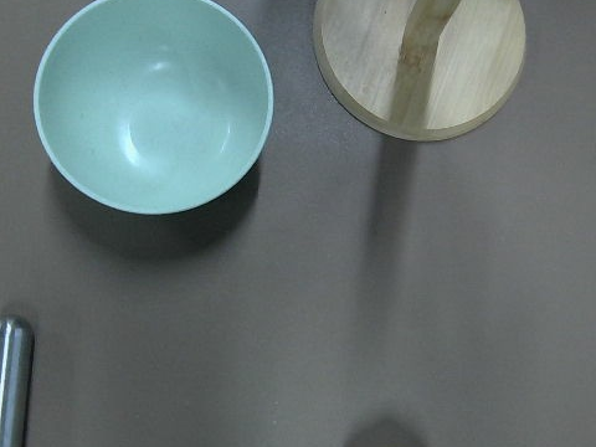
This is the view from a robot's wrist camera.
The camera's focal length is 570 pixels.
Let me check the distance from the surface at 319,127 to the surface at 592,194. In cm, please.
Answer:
about 19.6 cm
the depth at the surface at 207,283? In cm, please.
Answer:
about 37.5 cm
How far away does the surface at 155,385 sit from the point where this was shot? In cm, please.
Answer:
about 36.5 cm
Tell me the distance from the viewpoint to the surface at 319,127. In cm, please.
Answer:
about 39.3 cm
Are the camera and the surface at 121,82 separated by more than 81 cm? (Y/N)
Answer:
N
